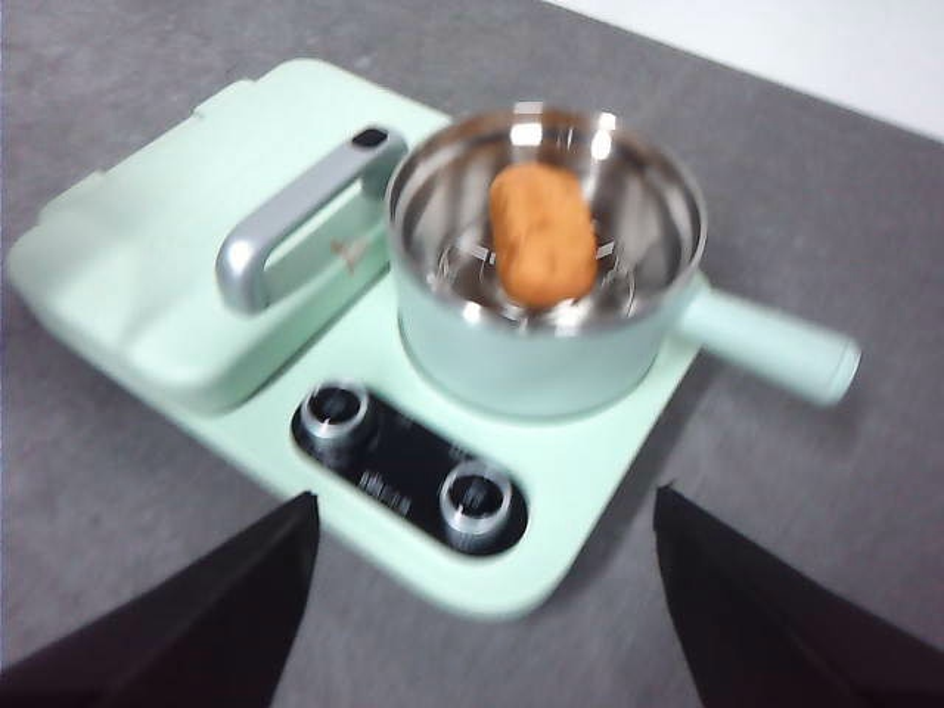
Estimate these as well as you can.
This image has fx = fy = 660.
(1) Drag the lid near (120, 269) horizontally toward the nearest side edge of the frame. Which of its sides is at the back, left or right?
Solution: right
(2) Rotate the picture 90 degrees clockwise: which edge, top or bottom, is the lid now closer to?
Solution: top
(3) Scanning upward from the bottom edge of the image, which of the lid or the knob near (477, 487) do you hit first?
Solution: the knob
